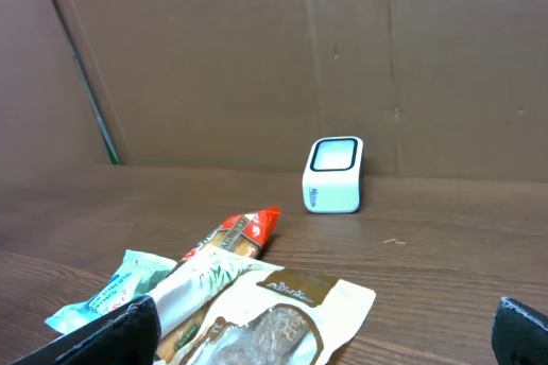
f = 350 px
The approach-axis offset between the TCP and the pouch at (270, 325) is 0.16 meters.
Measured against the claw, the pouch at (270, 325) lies left.
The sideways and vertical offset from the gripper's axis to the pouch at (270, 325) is 0.05 meters left and 0.17 meters down.
